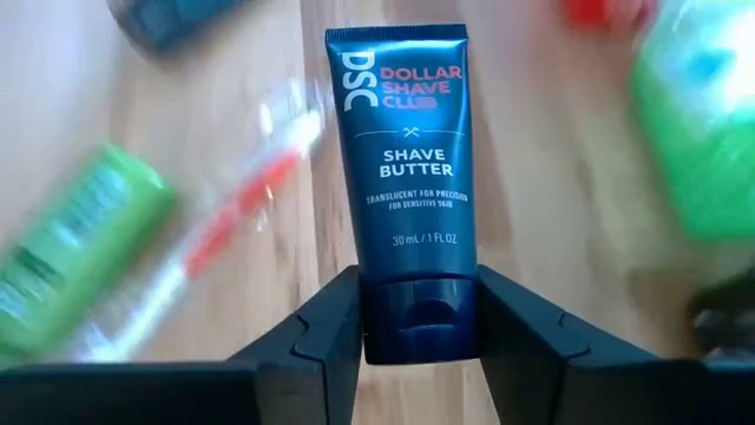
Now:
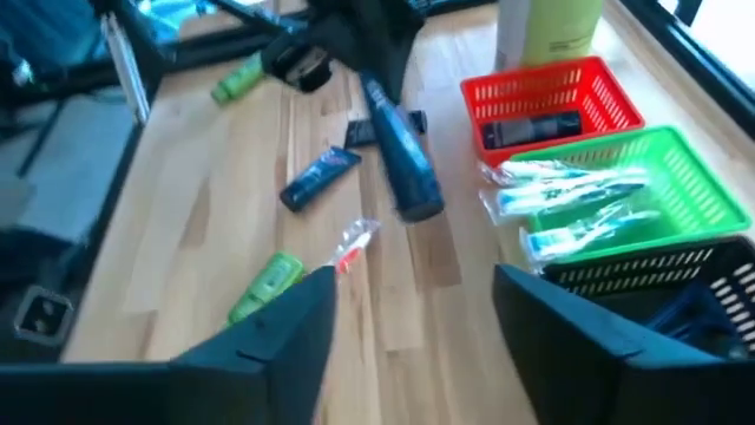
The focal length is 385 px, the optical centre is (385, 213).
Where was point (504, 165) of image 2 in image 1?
out of view
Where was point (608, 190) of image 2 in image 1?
out of view
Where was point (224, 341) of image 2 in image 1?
on the gripper
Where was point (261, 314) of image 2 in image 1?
on the gripper
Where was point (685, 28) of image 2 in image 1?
out of view
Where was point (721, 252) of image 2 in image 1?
out of view
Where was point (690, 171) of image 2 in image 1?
out of view
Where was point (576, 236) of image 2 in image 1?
out of view
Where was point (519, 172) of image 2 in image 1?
out of view
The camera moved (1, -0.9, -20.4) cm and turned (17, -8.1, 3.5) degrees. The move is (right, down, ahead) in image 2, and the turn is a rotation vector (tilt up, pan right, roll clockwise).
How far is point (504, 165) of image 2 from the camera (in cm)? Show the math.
Match in image 1: out of view, so can't triangulate
Depth by eye ≈ 32.6 cm
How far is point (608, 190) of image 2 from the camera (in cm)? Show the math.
Match in image 1: out of view, so can't triangulate
Depth by eye ≈ 32.7 cm
